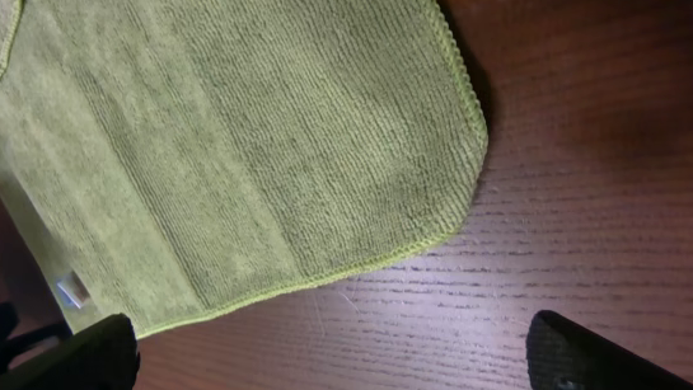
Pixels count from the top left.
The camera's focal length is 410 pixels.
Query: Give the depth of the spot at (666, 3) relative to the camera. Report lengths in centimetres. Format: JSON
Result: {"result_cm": 10.7}
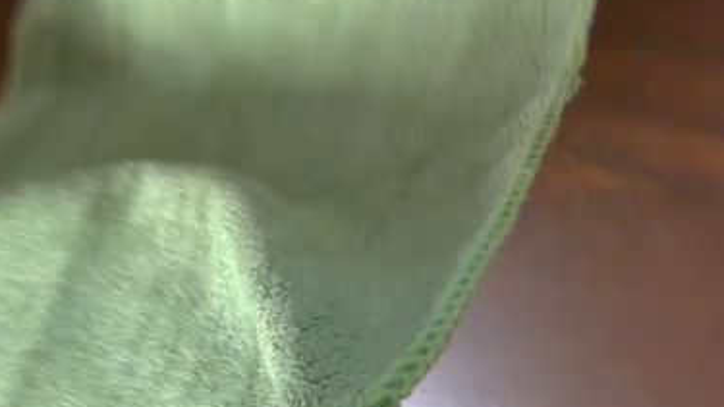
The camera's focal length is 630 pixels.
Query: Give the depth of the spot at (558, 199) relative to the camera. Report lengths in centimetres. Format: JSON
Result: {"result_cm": 24.9}
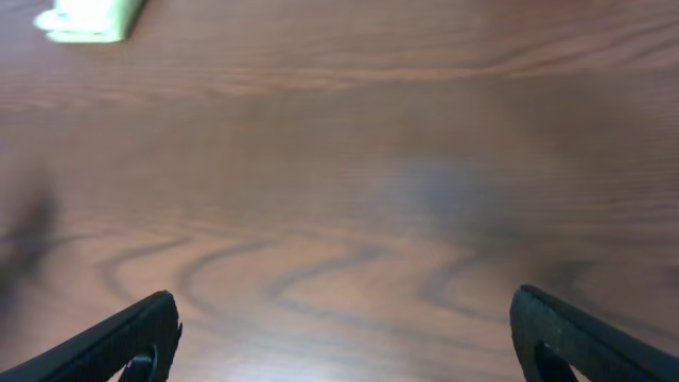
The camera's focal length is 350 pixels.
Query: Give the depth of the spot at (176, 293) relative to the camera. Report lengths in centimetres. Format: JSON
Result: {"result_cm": 33.1}
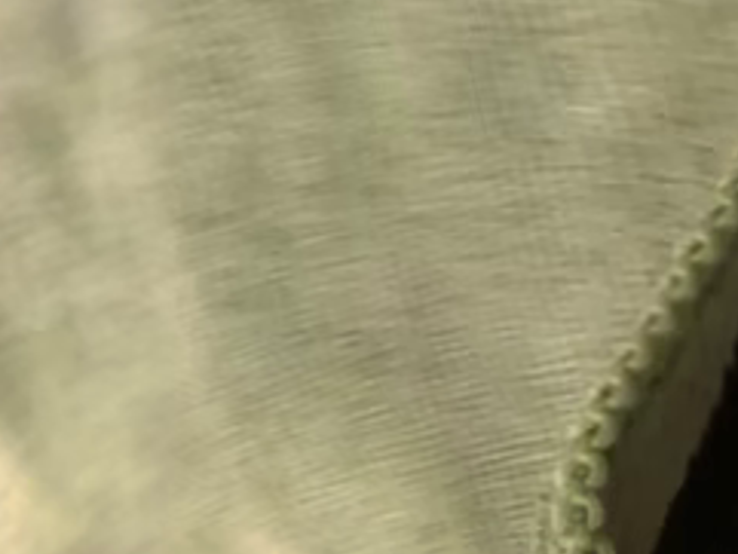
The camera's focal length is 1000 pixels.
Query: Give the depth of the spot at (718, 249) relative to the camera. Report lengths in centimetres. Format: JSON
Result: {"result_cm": 8.2}
